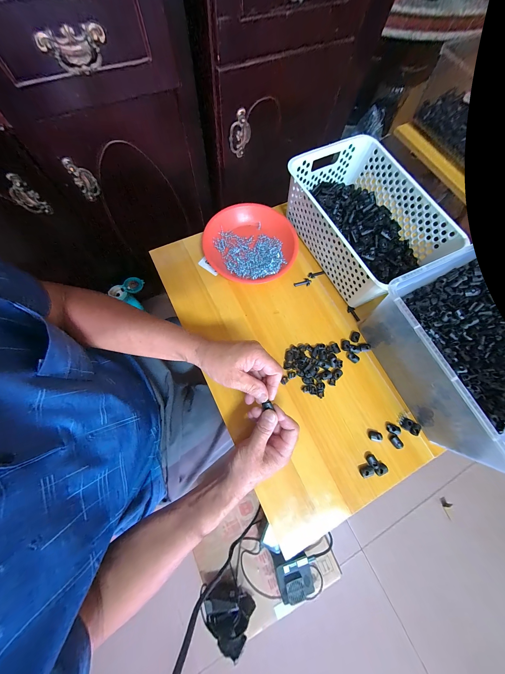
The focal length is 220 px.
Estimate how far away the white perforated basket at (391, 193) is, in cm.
44.3
